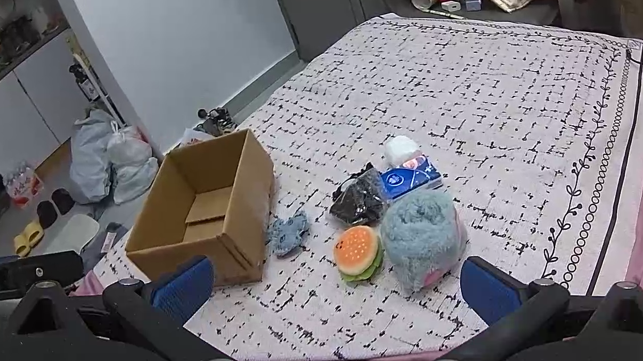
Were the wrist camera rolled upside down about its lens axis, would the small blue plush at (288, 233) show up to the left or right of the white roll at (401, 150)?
right
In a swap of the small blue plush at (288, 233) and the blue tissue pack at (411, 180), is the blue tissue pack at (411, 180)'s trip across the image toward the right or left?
left
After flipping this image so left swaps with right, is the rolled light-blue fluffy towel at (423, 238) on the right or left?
left
